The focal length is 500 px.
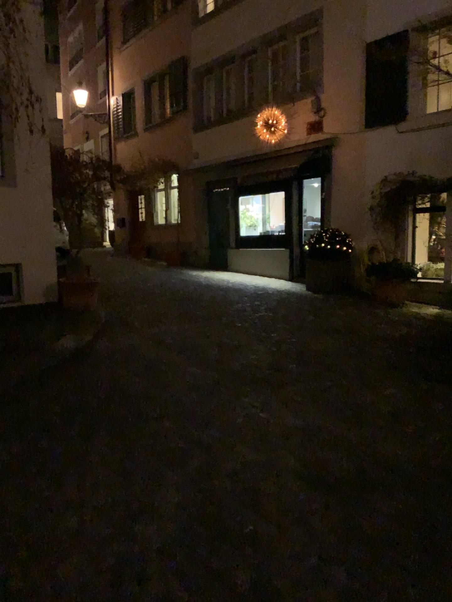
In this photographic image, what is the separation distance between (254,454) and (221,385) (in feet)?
4.07

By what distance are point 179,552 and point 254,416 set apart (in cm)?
152

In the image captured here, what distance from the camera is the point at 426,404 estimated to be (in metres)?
3.70

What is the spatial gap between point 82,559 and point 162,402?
179cm

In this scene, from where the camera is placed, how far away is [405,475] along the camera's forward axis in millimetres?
2695

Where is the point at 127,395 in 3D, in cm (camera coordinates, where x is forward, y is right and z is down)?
(389, -76, 78)

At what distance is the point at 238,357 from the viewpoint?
494 centimetres

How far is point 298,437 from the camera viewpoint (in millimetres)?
3145

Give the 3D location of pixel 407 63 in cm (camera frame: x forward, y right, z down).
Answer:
(432, 157, -200)

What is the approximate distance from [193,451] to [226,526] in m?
0.77

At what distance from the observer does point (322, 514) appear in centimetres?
230

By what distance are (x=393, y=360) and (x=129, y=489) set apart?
123 inches

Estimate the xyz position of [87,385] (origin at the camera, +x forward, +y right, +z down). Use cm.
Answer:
(409, -113, 75)

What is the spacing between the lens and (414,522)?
7.41 ft

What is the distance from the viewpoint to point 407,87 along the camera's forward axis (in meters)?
4.52

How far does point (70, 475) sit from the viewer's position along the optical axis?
8.71ft

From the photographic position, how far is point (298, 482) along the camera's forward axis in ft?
8.51
